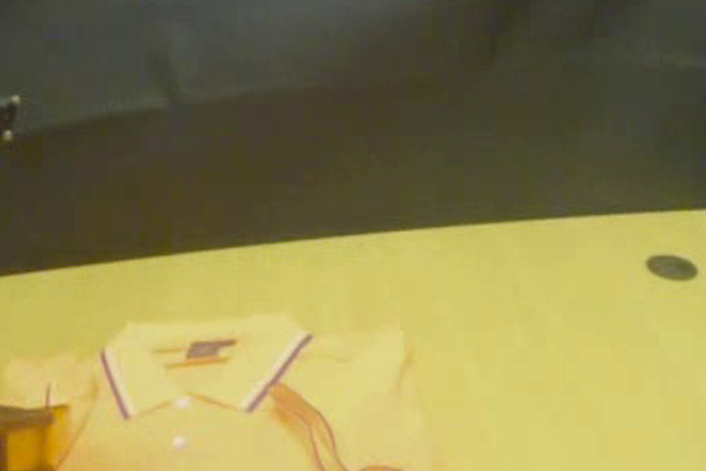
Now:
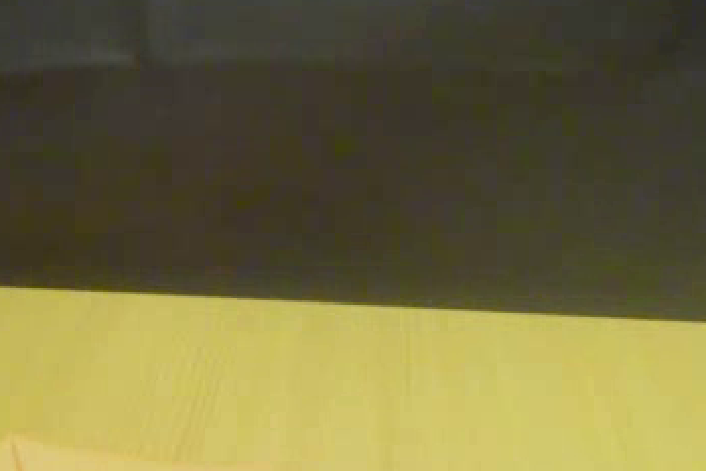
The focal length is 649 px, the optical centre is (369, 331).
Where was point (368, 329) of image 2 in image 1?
[339, 248]
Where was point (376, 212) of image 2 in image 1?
[331, 178]
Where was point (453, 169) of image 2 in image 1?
[373, 144]
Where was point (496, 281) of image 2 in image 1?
[417, 212]
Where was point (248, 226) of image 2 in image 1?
[253, 198]
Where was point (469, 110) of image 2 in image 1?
[375, 106]
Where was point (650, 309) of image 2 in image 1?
[527, 217]
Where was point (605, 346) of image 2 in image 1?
[493, 238]
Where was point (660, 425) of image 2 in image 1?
[530, 271]
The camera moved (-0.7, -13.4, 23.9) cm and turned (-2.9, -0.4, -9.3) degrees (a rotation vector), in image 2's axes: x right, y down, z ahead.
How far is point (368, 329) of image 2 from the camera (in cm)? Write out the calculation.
Same point in image 1: (339, 248)
Lens distortion: too large to triangulate
Estimated depth ~ 42.7 cm
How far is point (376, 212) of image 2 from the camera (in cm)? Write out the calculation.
Same point in image 1: (331, 178)
Lens distortion: too large to triangulate
Estimated depth ~ 43.1 cm
